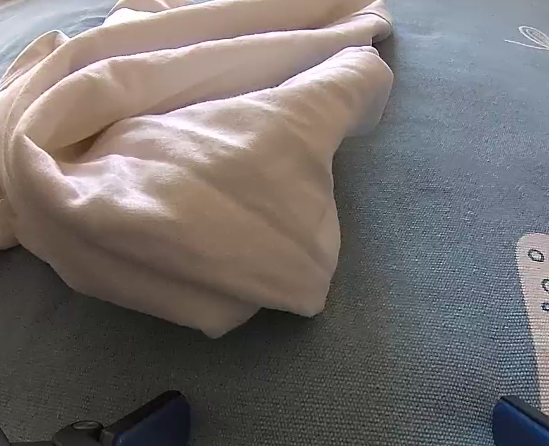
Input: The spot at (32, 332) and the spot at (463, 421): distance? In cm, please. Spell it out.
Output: Seventeen centimetres
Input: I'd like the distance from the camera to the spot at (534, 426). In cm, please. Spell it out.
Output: Ten centimetres
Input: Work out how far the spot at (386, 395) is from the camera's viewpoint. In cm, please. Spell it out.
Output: Fourteen centimetres
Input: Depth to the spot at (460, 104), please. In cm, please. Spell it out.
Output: Twenty-seven centimetres
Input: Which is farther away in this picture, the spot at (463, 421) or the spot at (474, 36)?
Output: The spot at (474, 36)
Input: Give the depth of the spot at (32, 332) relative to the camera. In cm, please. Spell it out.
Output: Eighteen centimetres
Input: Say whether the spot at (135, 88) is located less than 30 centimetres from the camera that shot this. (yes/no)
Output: Yes
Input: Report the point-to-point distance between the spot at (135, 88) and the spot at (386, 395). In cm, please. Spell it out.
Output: Thirteen centimetres
